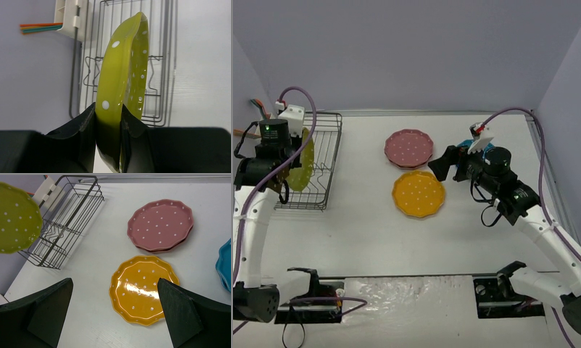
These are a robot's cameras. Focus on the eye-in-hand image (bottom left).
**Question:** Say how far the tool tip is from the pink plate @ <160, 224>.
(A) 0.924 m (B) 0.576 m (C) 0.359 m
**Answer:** C

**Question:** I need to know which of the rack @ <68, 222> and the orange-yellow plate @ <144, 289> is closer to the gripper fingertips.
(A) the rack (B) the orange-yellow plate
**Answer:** B

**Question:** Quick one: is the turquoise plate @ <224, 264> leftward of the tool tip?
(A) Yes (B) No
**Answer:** B

